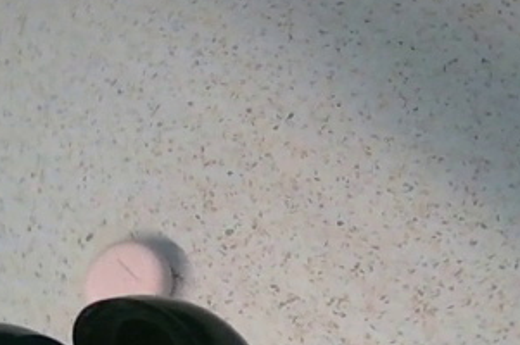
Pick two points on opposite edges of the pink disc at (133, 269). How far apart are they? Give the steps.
Real size ≈ 4.6 cm
Opposite edges: (87, 274), (169, 266)
Apparent size = sqrt((169 - 87)^2 + (274 - 266)^2) = 82 px
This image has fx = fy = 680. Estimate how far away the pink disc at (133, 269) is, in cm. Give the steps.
Distance = focal length * real size / apparent size = 680 * 4.6 / 82 = 38.1 cm
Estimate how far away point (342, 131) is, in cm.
40.3
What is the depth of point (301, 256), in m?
0.375
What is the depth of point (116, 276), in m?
0.368
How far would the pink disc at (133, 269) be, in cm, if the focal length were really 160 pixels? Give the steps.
Distance = focal length * real size / apparent size = 160 * 4.6 / 82 = 9.0 cm
